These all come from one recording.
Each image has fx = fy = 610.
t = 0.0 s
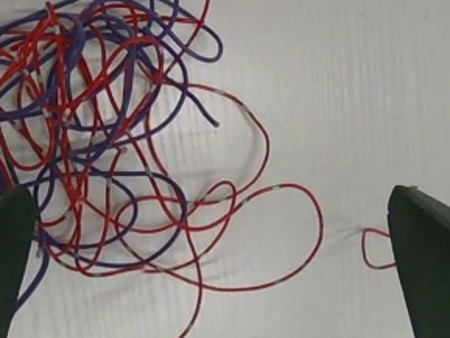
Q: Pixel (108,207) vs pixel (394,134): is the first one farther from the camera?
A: no
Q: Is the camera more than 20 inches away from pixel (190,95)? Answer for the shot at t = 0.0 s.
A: no
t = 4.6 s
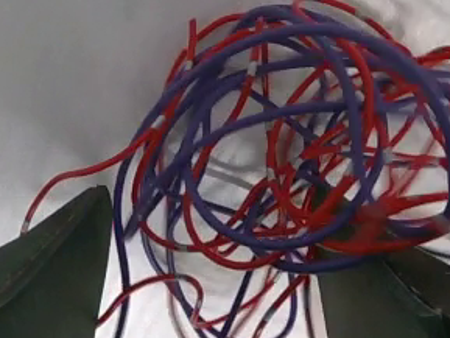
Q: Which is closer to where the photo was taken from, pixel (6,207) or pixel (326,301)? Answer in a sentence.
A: The nearer one is pixel (326,301).
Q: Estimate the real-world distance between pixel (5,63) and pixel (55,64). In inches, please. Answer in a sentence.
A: My estimate is 0.4 inches.
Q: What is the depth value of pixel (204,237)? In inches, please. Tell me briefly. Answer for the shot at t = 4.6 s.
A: Approximately 6.2 inches.
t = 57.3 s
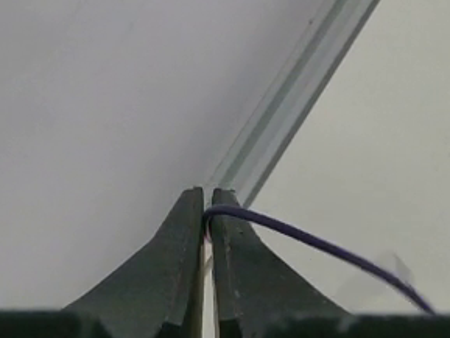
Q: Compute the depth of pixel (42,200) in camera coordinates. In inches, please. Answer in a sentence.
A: I'd estimate 15.3 inches.
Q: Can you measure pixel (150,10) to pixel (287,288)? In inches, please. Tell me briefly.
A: Close to 12.6 inches.
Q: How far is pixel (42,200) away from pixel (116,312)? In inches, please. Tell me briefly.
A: Estimated: 13.0 inches.
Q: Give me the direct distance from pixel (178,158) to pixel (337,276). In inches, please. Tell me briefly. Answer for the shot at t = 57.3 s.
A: Best guess: 6.2 inches.
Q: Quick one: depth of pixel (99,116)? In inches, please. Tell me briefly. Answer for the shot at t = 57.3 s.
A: Somewhere near 15.4 inches.
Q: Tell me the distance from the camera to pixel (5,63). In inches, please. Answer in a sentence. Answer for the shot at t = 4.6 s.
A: I'd estimate 5.3 inches.
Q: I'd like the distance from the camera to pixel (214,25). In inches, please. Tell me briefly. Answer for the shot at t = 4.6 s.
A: 5.2 inches.
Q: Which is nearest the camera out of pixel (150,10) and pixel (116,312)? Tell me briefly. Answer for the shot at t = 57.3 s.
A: Should be pixel (116,312).
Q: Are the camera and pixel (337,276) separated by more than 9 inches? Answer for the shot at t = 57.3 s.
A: yes
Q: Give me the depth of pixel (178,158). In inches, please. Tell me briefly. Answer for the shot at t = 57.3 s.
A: Somewhere near 19.8 inches.
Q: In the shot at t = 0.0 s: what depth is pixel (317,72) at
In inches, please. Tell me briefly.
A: Around 11.2 inches.
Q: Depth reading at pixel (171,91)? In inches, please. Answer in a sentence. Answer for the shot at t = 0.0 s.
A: Its depth is about 10.1 inches.
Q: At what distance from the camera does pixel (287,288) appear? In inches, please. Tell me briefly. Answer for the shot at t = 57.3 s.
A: Somewhere near 3.4 inches.
